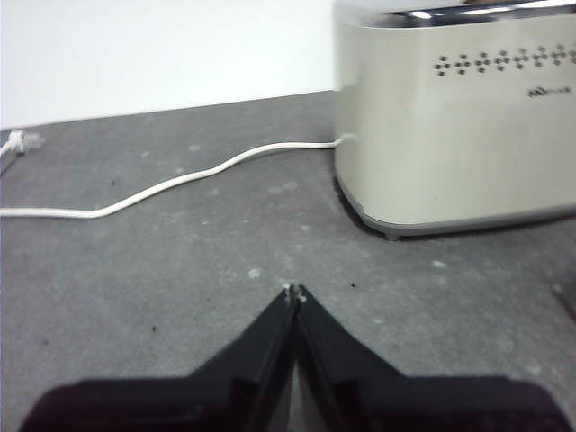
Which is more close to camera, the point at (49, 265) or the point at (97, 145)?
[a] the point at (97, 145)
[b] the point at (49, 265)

[b] the point at (49, 265)

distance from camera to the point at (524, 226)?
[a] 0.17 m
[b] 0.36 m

[b] 0.36 m

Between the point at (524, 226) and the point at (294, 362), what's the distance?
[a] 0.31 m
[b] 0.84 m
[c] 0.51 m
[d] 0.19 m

[a] 0.31 m

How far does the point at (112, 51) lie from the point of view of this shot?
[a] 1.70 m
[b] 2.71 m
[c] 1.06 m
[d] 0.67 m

[d] 0.67 m

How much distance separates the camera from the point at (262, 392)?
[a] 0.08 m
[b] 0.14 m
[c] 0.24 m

[a] 0.08 m

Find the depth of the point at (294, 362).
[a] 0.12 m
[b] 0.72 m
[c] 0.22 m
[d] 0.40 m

[a] 0.12 m

